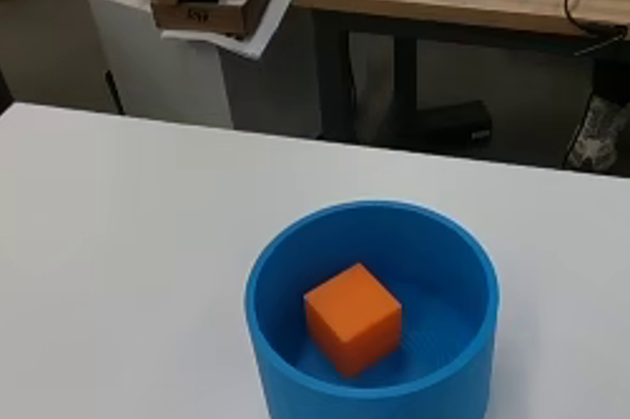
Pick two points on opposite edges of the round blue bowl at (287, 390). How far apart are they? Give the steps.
True size ≈ 14.7 cm
Opposite edges: (252, 342), (493, 342)
Size in the image = 493 − 252 = 241 px
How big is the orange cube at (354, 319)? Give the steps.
True size ≈ 6.8 cm
Opposite edges: (326, 281), (381, 355)
Size in the image = √((381 − 326)² + (355 − 281)²) = 92 px
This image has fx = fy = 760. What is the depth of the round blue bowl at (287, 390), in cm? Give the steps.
Distance from the camera = focal length × true size ÷ size in the image = 760 × 14.7 ÷ 241 = 46.4 cm
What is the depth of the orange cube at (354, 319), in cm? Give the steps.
Distance from the camera = focal length × true size ÷ size in the image = 760 × 6.8 ÷ 92 = 56.2 cm
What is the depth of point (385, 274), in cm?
59.2
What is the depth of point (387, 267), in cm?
58.6
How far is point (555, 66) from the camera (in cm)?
232.5
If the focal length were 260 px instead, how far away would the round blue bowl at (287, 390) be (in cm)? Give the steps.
Distance from the camera = focal length × true size ÷ size in the image = 260 × 14.7 ÷ 241 = 15.9 cm
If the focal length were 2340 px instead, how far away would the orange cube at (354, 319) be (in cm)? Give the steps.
Distance from the camera = focal length × true size ÷ size in the image = 2340 × 6.8 ÷ 92 = 173.0 cm
